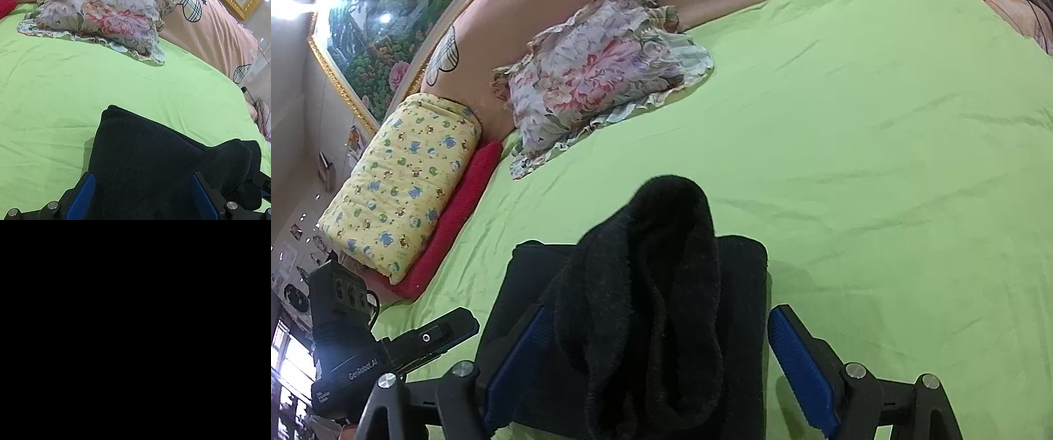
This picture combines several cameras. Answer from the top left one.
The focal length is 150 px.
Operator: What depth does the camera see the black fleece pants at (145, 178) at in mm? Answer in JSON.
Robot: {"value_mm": 146}
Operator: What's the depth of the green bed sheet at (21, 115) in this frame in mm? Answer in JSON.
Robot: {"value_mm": 172}
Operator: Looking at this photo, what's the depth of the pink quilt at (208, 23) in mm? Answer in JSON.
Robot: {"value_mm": 579}
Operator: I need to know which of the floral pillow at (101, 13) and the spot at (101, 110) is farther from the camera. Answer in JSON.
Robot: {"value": "floral pillow at (101, 13)"}
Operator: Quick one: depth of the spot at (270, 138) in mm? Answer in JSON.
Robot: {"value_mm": 1137}
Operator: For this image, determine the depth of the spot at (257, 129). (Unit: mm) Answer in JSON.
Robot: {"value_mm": 609}
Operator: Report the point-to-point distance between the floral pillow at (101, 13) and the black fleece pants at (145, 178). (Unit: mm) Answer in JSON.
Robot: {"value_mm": 431}
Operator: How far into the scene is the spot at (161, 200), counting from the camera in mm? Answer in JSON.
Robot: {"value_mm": 136}
